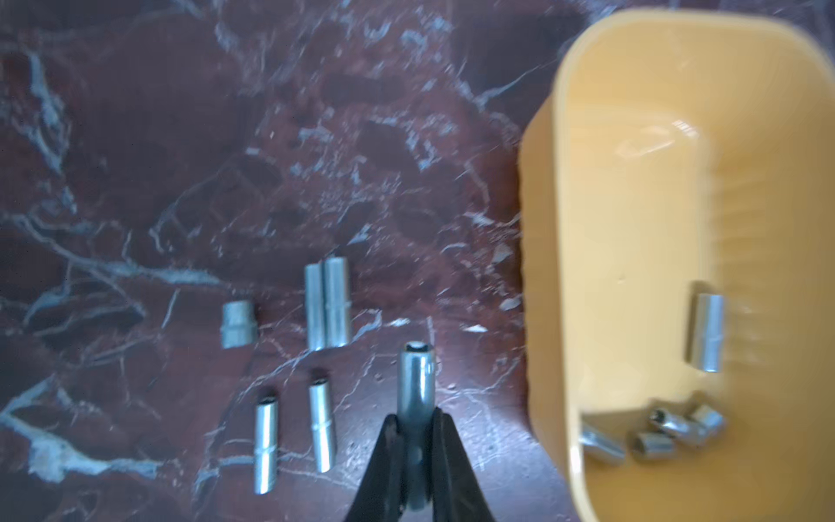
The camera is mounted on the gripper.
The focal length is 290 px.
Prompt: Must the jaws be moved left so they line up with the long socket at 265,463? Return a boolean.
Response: true

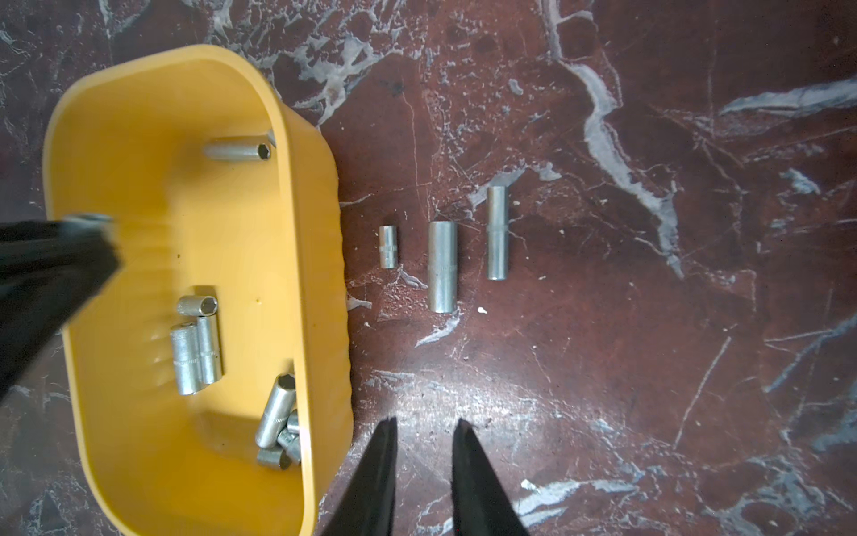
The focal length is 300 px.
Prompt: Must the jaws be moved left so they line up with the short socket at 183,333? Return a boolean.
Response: true

